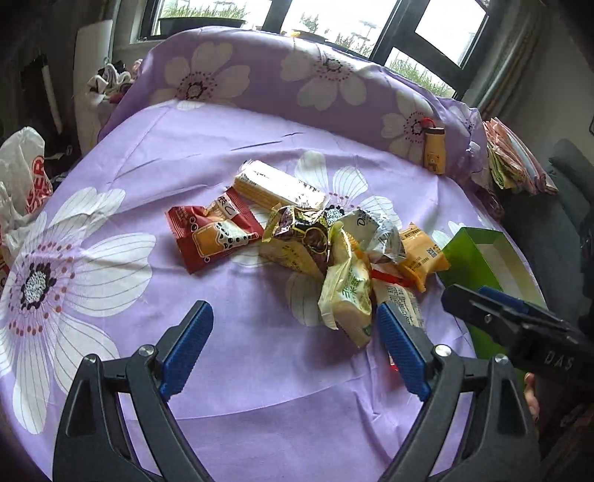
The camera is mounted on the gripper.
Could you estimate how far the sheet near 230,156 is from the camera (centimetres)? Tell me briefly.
About 26.8cm.
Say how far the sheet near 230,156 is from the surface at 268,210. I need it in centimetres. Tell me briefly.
9.7cm or so.
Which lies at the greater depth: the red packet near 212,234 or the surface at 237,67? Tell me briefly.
That would be the surface at 237,67.
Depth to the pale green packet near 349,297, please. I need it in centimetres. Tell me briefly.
15.7cm.
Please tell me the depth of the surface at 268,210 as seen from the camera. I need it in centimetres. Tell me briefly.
The camera is 24.3cm from the surface at 268,210.
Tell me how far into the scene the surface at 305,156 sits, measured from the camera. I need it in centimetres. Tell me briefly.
About 32.6cm from the camera.
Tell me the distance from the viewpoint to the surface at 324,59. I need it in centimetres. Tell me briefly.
Its depth is about 41.1cm.
